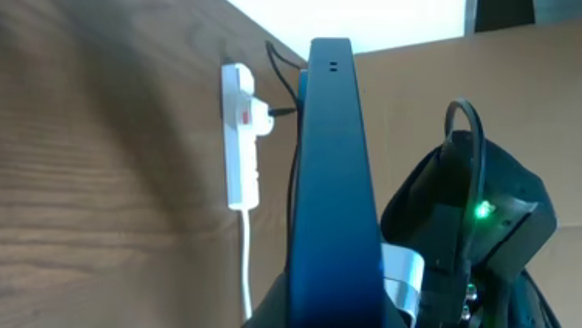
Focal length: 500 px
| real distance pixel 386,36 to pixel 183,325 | 0.67m. |
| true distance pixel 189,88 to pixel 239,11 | 0.23m. |
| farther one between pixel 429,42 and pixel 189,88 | Pixel 429,42. |
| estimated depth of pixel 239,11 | 0.81m. |
